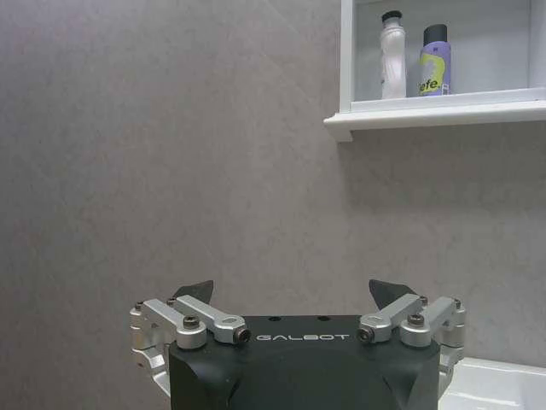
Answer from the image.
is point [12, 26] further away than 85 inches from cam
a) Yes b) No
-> b)
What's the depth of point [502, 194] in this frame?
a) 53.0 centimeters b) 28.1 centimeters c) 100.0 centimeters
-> a)
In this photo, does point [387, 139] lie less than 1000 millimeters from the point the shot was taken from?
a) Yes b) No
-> a)
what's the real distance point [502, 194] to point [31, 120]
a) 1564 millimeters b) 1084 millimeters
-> b)
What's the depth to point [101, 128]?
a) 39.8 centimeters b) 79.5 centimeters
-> b)
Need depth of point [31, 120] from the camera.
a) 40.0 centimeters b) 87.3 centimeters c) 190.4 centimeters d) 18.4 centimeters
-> b)
